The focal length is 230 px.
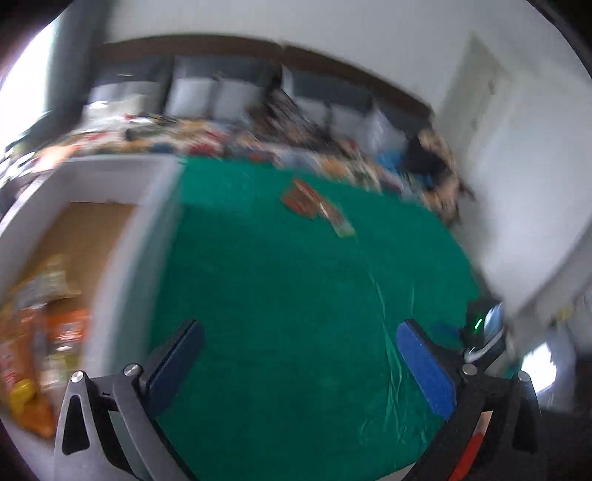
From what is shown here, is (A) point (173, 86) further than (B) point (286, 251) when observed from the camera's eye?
Yes

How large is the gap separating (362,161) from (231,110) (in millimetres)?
786

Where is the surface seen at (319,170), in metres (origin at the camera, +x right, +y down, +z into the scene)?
(0.094, -0.365, 0.950)

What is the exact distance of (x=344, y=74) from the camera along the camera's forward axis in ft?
3.670

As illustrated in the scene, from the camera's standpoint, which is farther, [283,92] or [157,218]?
[283,92]

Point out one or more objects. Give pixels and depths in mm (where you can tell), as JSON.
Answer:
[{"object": "white box", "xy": [122, 252]}, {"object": "white wall", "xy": [500, 148]}, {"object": "green cloth", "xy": [289, 289], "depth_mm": 340}]

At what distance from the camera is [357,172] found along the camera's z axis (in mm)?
1012

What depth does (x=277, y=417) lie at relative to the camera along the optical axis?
206mm

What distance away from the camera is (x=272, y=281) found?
0.341 m

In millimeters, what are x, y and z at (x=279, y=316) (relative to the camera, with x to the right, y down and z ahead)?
(-26, 85, 303)

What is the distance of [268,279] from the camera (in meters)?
0.343

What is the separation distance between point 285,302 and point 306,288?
0.046m

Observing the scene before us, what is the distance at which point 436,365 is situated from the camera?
0.219 feet

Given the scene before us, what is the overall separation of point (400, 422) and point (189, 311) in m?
0.322

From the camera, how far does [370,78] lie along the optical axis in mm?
1151

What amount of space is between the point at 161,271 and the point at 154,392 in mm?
276

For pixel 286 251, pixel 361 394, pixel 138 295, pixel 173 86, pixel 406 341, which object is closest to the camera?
pixel 406 341

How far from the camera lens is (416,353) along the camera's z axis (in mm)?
84
